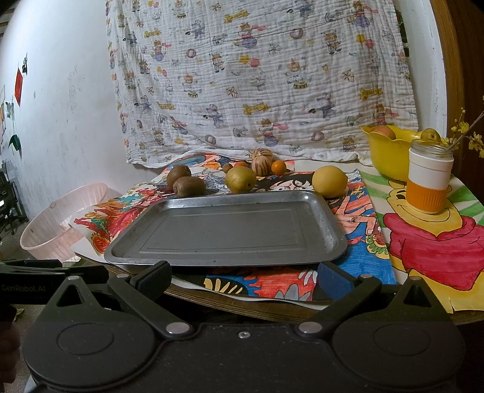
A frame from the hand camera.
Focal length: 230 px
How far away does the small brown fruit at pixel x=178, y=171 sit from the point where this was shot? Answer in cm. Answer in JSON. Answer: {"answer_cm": 47.7}
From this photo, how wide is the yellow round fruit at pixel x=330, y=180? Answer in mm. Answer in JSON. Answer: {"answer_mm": 60}
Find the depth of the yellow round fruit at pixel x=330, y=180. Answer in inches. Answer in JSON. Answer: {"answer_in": 14.0}
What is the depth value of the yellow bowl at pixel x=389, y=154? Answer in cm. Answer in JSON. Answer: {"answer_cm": 37.0}
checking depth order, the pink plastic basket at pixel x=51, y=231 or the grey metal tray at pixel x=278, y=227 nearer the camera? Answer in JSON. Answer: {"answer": "grey metal tray"}
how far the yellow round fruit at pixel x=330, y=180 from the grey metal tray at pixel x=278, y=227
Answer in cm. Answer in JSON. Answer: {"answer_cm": 12.8}
